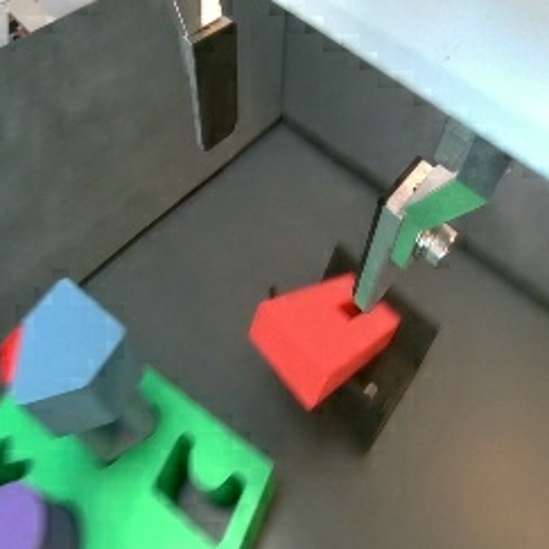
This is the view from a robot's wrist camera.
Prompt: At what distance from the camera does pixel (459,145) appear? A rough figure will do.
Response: 10 centimetres

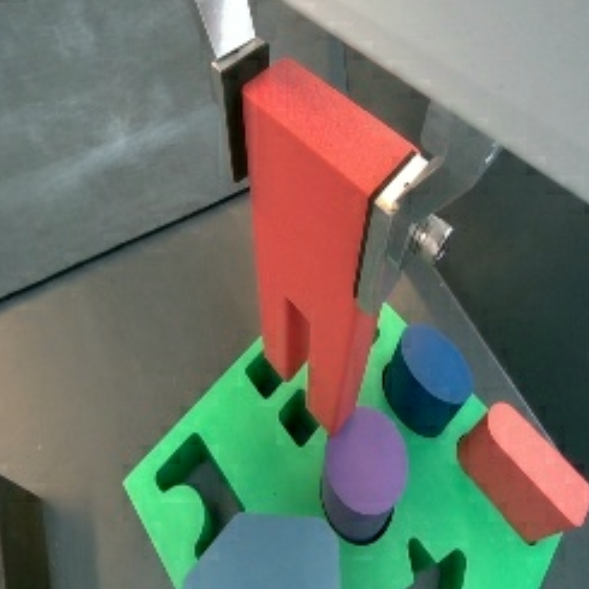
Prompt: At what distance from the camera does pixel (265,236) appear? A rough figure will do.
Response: 17 centimetres

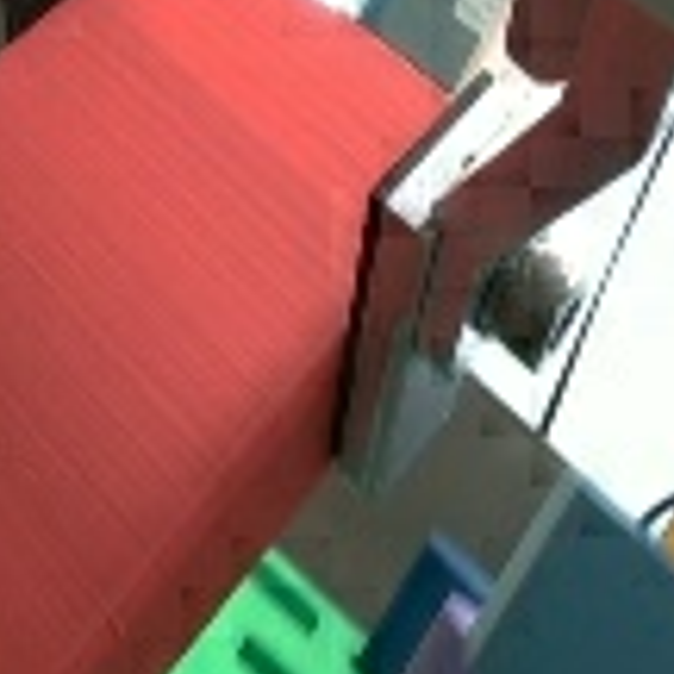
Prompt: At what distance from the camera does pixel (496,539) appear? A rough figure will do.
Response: 53 centimetres

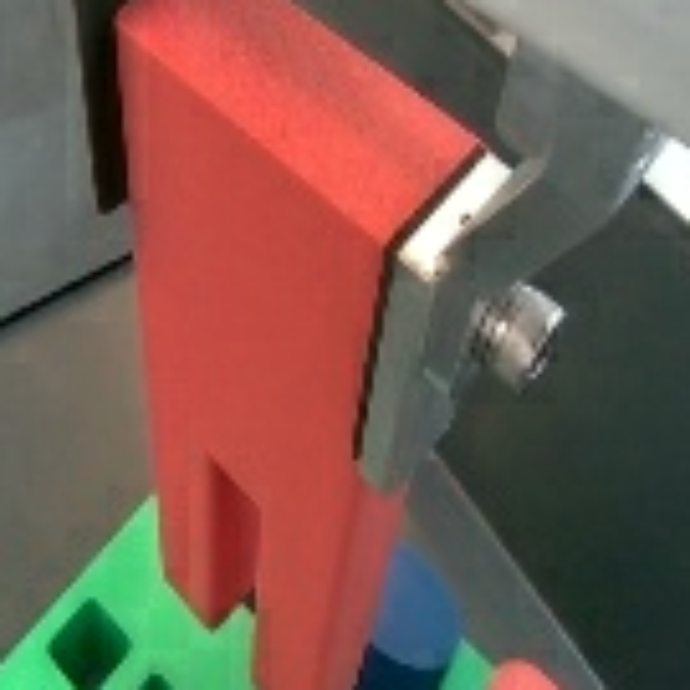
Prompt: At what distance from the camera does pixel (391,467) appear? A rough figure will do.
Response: 13 centimetres

